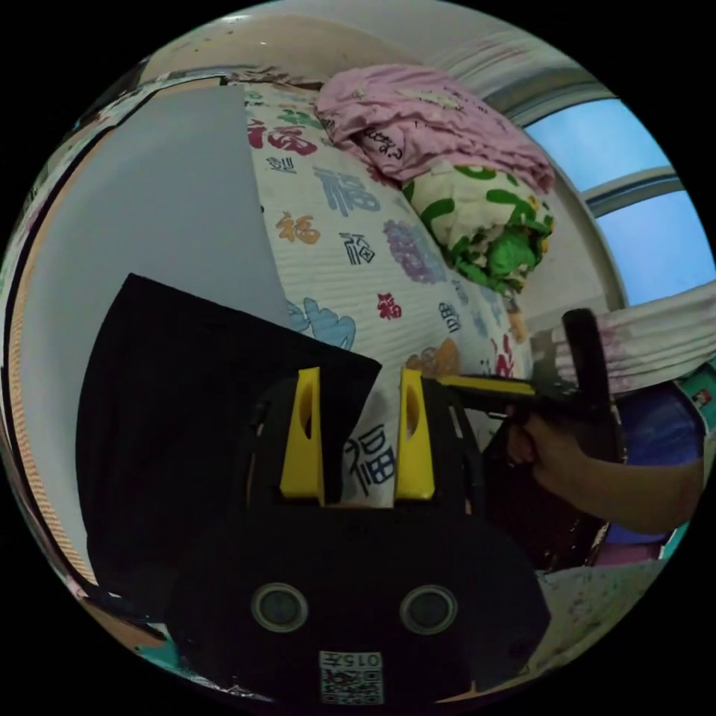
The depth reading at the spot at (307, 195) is 288 millimeters.
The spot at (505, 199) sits 349 millimeters from the camera.
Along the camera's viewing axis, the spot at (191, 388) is 167 millimeters out.
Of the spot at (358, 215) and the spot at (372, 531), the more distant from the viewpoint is the spot at (358, 215).
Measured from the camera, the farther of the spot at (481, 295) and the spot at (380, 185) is the spot at (481, 295).
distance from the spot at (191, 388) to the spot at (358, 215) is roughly 389 millimeters
